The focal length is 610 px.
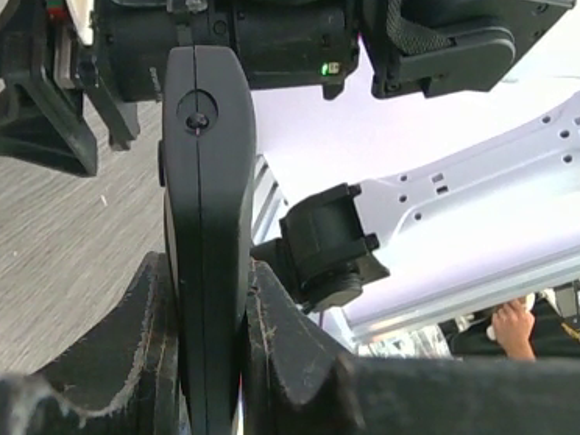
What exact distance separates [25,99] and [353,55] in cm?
14.4

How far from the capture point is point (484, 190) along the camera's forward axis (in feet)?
1.505

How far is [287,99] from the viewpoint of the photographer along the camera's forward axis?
81.3 cm

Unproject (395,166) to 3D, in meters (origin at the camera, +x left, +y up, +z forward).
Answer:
(-0.139, 0.069, 0.836)

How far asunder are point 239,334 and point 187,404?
2.3cm

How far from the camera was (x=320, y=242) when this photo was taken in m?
0.493

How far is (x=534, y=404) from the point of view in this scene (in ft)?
0.116

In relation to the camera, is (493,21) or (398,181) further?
(398,181)

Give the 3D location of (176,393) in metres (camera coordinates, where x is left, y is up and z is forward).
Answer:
(0.018, -0.029, 0.099)

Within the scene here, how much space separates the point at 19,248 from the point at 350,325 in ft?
2.106

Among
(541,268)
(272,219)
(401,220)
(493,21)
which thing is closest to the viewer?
(493,21)

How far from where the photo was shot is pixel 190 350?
0.102 meters

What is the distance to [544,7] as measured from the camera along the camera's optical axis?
272 mm

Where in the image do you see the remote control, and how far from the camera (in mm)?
(208, 176), 85 mm

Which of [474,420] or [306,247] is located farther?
[306,247]

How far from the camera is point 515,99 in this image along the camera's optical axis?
30.96 inches

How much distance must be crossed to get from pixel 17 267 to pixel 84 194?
0.097m

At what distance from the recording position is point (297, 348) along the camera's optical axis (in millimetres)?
90
